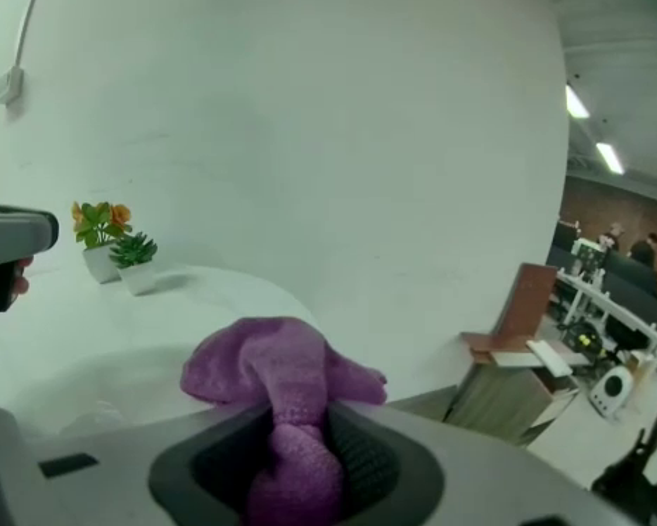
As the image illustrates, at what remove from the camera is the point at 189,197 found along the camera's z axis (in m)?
0.39

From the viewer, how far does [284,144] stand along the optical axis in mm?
415

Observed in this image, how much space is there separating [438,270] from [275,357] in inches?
25.29

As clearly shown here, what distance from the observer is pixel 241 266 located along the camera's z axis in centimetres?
47.1

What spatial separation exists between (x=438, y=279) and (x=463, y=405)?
75.3cm

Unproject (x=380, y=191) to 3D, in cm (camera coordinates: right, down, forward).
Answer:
(12.5, -17.0, 50.2)

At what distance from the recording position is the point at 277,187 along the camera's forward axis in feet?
1.44

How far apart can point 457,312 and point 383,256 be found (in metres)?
0.42

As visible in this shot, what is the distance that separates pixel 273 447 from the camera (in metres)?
0.07

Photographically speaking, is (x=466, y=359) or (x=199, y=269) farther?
(x=466, y=359)

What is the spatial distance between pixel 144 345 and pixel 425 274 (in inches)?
26.22

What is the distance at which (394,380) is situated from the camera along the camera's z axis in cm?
76.7

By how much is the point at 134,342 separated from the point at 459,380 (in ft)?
4.13

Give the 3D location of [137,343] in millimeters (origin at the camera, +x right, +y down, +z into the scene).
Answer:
(-196, 79, 157)

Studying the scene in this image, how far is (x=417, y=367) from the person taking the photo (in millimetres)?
773

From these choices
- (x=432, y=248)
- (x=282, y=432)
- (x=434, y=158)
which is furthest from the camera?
(x=432, y=248)

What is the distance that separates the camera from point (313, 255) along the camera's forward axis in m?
0.51

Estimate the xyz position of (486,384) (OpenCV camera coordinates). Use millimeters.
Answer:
(725, 514, 758)

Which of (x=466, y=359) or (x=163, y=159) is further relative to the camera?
(x=466, y=359)

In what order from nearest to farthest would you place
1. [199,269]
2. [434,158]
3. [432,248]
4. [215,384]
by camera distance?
[215,384]
[199,269]
[434,158]
[432,248]

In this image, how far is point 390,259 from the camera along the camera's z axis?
571 mm

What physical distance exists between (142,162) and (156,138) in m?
0.06

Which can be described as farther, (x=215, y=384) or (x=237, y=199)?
(x=237, y=199)
